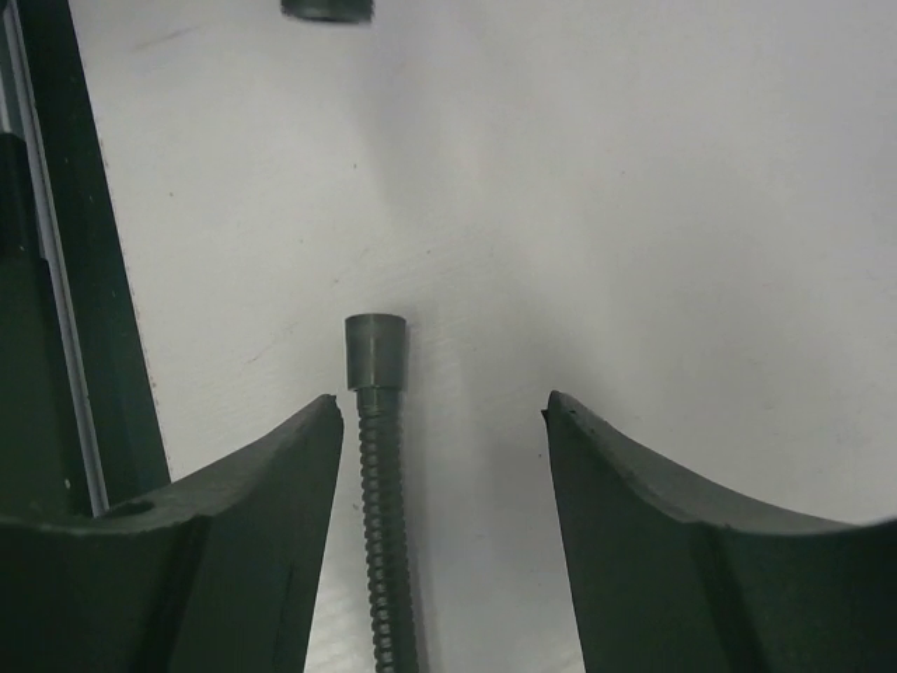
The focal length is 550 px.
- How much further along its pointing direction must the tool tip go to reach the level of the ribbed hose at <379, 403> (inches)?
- roughly 0.8 in
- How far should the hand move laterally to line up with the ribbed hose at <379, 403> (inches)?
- 0.9 in left
